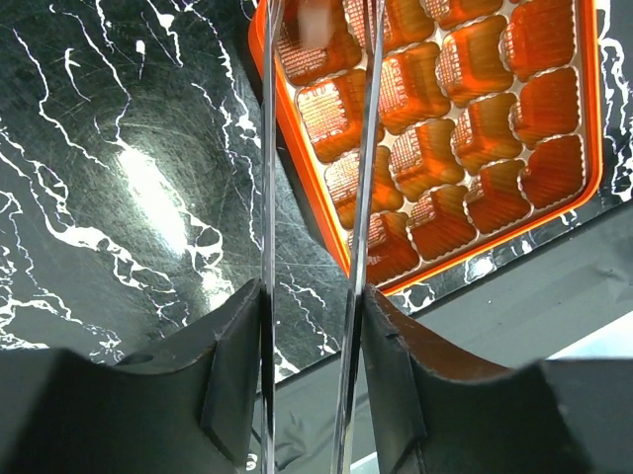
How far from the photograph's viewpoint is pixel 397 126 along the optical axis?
0.752 feet

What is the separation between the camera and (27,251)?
0.240 m

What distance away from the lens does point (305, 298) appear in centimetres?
29.9

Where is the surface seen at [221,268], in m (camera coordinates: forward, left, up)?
(0.274, 0.069, -0.020)

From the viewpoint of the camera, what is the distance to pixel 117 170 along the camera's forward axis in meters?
0.236

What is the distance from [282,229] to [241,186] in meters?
0.042

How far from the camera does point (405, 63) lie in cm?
23.8

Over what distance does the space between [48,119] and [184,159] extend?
7.6cm

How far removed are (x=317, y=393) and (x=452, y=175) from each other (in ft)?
0.692

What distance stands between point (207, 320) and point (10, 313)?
0.230 metres

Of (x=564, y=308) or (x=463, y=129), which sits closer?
(x=463, y=129)

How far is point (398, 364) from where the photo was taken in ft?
0.282

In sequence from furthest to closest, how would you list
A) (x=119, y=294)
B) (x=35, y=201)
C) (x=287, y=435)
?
1. (x=287, y=435)
2. (x=119, y=294)
3. (x=35, y=201)

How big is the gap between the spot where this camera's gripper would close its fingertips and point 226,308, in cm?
4.7

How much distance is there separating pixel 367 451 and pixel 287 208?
25.4 cm

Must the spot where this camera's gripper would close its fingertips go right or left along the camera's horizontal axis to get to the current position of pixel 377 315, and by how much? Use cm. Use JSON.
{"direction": "right", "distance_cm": 1.9}

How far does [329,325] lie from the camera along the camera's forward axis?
1.026 feet

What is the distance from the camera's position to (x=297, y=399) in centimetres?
32.7

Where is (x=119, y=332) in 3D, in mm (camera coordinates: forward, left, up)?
(272, 141, -65)

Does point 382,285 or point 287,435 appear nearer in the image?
point 382,285

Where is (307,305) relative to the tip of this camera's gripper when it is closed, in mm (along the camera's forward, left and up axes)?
(152, 7, -31)

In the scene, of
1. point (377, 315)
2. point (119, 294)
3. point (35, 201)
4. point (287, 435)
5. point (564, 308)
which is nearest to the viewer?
point (377, 315)

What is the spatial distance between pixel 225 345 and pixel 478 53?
0.820ft

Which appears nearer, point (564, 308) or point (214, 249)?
point (214, 249)

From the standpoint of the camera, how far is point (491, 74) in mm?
241

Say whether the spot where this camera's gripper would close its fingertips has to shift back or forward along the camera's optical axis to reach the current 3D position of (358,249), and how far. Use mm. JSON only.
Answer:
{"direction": "back", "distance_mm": 22}

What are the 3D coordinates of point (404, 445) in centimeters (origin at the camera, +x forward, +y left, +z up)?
(7.9, -1.8, -4.3)
